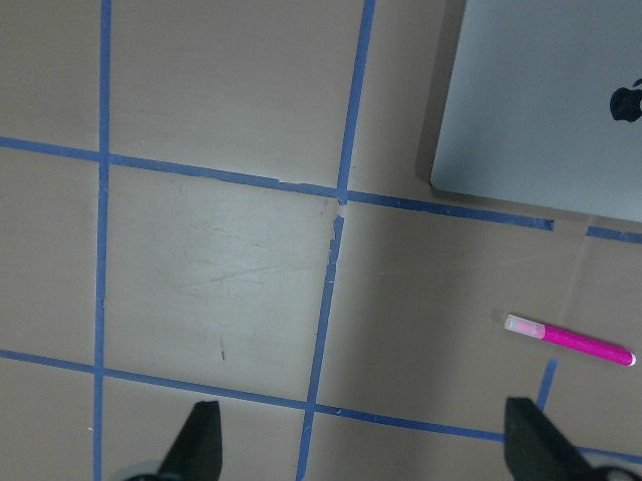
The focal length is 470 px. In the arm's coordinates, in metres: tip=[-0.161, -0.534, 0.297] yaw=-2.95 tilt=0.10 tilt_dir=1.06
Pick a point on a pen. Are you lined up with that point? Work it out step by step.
Pen: at (558, 336)
Where the gripper would land: (358, 241)
Offset right in the picture: about 0.198 m
Offset up in the picture: about -0.098 m
Picture right, in the arm's axes = (cos(yaw), sin(yaw)) = (cos(-2.95), sin(-2.95)) = (-0.982, -0.190)
Picture up, in the arm's axes = (-sin(yaw), cos(yaw)) = (0.190, -0.982)
Move = offset right * picture right + offset up * picture up = 0.198 * (-0.982, -0.190) + (-0.098) * (0.190, -0.982) = (-0.213, 0.059) m
New position = tip + move = (-0.161, -0.534) + (-0.213, 0.059) = (-0.374, -0.475) m
Distance to move = sqrt((-0.213)^2 + 0.059^2) = 0.221 m
Lined up (within 0.02 m)? 0.221 >= 0.02, so no
